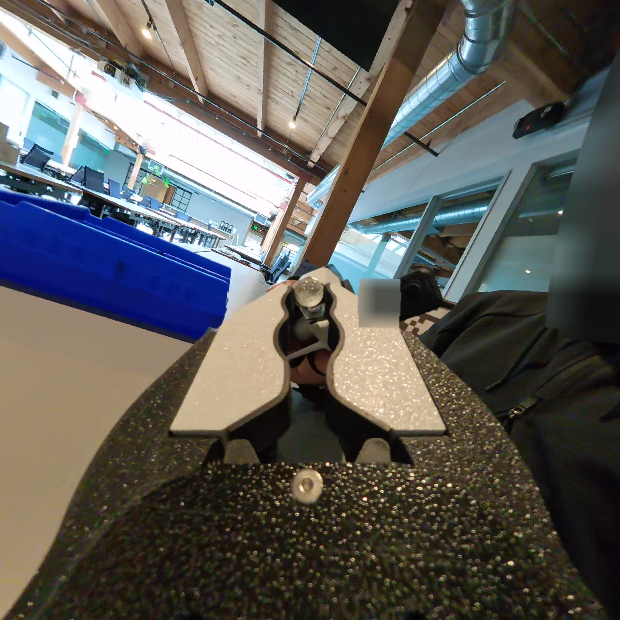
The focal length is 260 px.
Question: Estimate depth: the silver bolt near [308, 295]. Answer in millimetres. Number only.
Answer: 130

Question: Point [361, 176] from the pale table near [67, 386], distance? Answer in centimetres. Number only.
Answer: 187

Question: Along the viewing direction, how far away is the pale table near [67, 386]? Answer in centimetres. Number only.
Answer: 21

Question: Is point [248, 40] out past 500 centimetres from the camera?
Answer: no

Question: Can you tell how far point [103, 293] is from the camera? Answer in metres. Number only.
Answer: 0.36

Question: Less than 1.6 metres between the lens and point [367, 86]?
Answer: no

